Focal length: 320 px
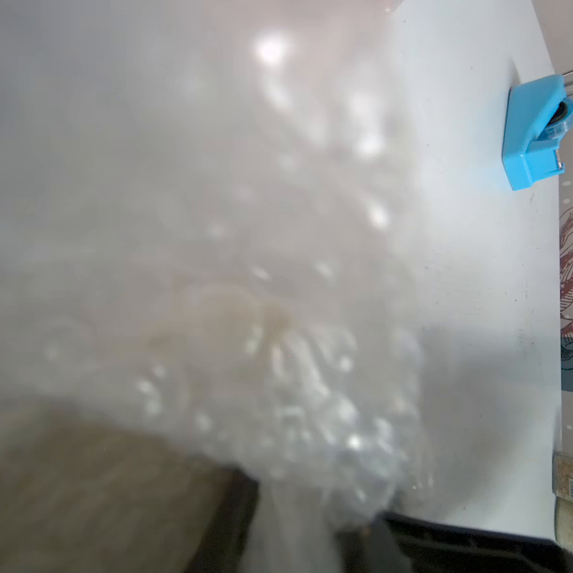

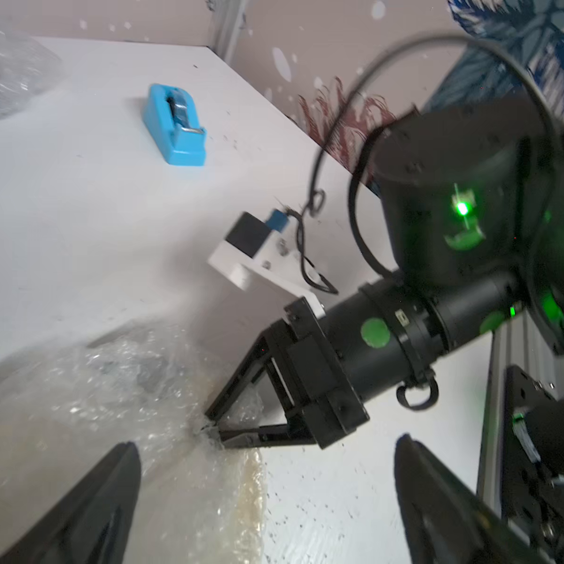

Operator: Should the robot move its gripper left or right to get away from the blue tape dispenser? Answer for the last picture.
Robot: right
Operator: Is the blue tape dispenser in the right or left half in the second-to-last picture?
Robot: right
